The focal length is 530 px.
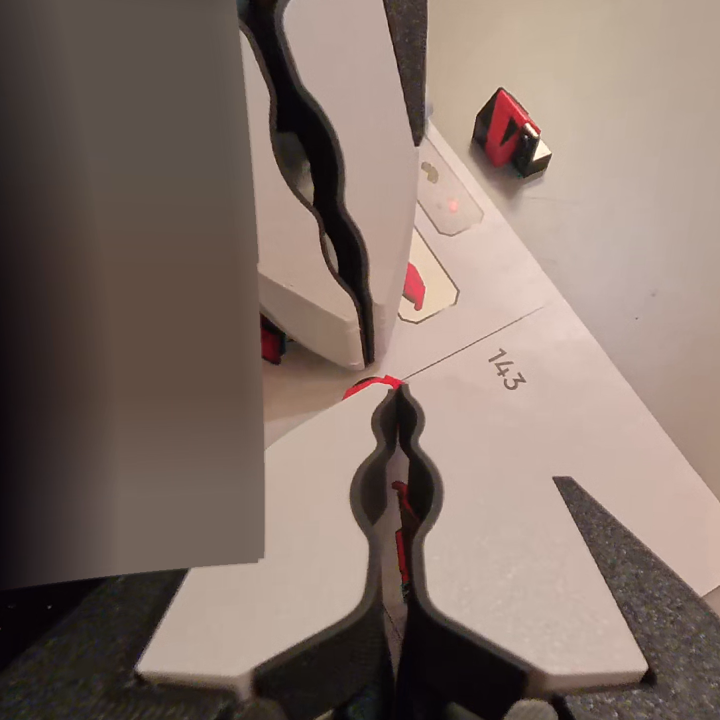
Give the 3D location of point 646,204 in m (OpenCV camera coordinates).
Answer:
(0.097, -0.051, 0.179)

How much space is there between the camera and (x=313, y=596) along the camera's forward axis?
0.233ft

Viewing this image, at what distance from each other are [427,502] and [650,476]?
82 millimetres

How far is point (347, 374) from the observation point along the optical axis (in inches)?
6.23

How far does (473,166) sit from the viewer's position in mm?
189

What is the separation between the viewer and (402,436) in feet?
0.396

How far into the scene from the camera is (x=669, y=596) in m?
0.068

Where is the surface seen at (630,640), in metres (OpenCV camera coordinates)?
(0.035, 0.036, 0.062)

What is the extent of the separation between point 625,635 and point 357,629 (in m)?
0.035

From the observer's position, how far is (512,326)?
162 millimetres

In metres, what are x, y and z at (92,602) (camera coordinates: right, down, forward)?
(-0.036, 0.033, 0.072)

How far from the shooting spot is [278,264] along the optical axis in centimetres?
12.9

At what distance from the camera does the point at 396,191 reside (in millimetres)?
141

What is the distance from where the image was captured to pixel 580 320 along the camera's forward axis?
0.162 meters
